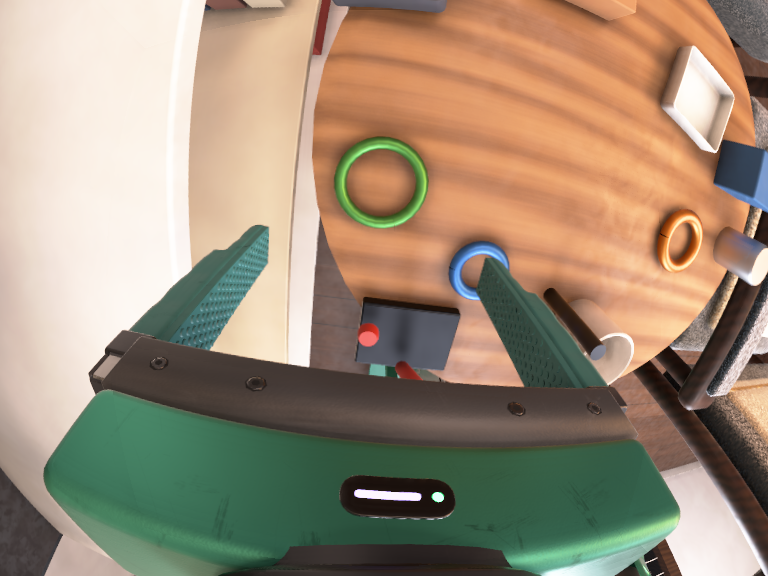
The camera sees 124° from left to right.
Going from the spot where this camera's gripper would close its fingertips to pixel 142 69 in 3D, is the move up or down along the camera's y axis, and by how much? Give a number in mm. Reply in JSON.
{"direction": "up", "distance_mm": 120}

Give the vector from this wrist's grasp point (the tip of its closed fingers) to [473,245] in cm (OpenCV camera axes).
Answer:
(10.4, -3.0, 17.8)

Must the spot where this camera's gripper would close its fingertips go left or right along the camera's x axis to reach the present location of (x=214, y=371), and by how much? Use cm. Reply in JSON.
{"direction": "left", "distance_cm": 3.3}

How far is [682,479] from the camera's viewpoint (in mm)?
2179

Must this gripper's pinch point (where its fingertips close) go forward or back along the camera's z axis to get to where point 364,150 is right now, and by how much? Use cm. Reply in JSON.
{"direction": "forward", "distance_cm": 13.0}

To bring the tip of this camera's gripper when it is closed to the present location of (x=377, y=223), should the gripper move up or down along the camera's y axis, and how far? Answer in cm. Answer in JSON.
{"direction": "up", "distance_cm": 5.1}

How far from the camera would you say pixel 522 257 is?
40.7 centimetres

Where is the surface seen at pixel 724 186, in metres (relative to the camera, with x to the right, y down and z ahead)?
(0.495, -0.148, 0.330)

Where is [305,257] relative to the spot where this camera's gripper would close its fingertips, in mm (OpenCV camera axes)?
(-237, -77, 862)

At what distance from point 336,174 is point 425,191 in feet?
0.307

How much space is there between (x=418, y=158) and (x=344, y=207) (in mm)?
92

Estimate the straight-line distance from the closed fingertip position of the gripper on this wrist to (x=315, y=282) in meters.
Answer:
1.159

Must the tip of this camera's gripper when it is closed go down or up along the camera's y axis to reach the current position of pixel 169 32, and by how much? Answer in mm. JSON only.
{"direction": "up", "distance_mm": 138}

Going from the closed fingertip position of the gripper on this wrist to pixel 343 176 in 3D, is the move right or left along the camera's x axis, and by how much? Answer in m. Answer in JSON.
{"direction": "left", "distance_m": 0.037}

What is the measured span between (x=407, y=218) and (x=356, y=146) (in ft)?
0.305

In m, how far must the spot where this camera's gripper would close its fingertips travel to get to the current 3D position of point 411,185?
0.187

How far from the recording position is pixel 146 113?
0.554ft

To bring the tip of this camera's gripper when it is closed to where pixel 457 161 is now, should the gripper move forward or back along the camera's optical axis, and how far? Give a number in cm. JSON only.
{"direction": "forward", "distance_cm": 14.8}

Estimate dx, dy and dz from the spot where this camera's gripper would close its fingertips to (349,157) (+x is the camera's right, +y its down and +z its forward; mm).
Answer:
(-30, -114, 132)

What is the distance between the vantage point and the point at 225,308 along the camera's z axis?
0.462 feet
